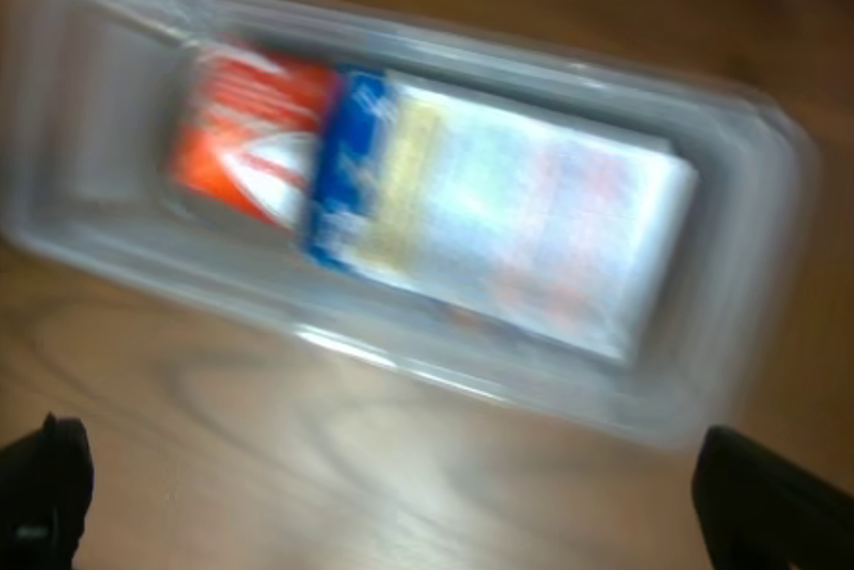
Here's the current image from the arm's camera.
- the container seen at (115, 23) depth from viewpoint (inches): 14.3
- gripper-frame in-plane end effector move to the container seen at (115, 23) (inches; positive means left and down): (6.6, -1.7)
